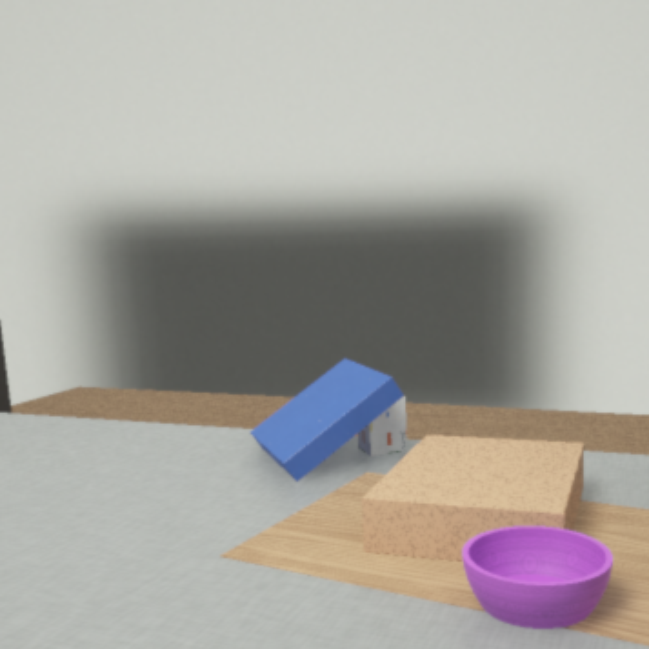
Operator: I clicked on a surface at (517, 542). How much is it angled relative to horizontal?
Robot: 78°
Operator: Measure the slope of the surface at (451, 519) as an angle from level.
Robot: 90°
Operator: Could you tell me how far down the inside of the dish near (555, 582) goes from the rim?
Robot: 3.8 cm
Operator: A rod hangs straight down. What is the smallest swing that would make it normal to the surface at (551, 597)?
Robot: 80°
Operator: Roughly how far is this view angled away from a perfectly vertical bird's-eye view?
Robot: 83°
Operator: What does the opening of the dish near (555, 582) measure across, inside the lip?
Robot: 10.9 cm
